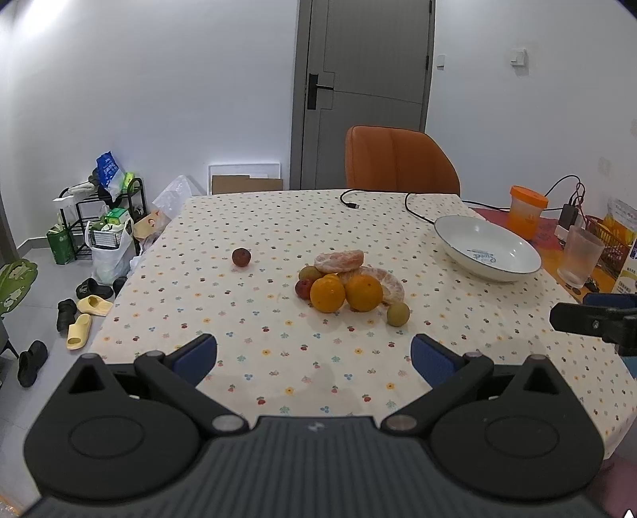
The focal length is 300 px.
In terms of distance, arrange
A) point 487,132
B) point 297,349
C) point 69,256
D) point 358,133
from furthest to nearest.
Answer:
1. point 69,256
2. point 487,132
3. point 358,133
4. point 297,349

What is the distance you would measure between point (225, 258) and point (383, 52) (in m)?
1.801

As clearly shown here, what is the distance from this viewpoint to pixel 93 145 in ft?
4.803

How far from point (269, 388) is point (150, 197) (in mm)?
1941

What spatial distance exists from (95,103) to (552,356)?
2.353 metres

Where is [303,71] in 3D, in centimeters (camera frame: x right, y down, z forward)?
(-7.6, -116.8, 150.4)

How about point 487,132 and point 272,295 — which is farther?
point 487,132

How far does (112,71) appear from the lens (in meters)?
1.243

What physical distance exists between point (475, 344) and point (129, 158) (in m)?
2.069

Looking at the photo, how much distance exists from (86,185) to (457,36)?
249.2 cm

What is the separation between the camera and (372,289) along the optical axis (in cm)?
32.0

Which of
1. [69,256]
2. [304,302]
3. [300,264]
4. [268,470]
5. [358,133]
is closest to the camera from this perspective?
[268,470]

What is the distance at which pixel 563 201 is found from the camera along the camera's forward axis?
2.634 ft

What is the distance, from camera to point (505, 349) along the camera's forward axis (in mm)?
284

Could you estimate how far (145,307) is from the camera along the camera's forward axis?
12.14 inches

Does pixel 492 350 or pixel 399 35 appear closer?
pixel 492 350

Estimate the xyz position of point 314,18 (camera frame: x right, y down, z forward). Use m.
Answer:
(-0.012, -1.487, 1.323)

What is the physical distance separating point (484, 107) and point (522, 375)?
5.218 feet

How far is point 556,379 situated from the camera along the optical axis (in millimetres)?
65

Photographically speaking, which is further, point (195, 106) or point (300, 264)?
point (195, 106)

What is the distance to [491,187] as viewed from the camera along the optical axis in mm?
1237

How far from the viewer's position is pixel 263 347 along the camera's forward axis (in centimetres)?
27.9

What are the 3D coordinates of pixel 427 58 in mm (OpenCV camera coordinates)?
(739, -1382, 1514)
